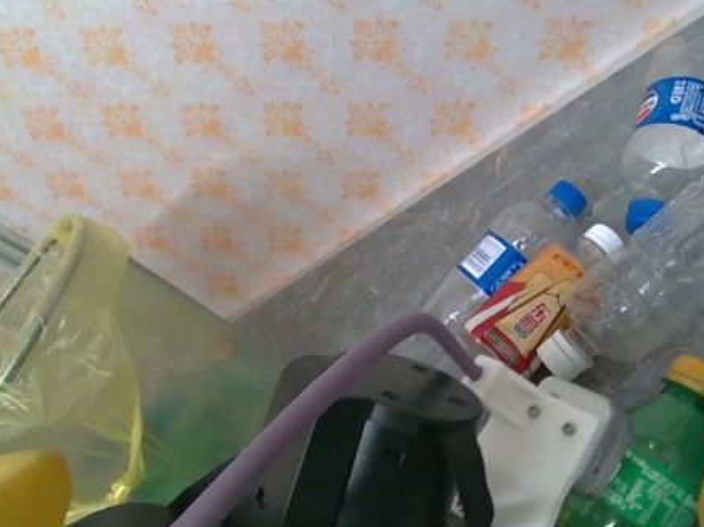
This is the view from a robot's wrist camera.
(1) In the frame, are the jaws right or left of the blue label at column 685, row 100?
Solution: left
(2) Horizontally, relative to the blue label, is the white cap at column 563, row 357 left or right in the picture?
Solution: left
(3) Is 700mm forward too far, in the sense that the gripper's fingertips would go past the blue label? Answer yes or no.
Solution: yes
